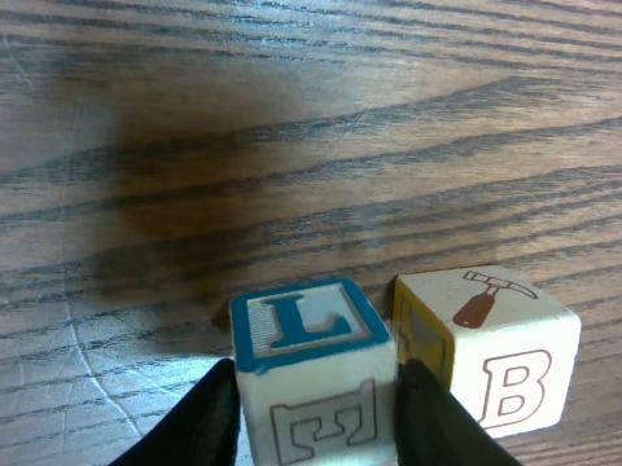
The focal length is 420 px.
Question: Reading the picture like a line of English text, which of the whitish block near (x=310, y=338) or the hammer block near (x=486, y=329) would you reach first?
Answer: the whitish block

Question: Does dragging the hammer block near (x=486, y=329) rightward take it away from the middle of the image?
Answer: yes

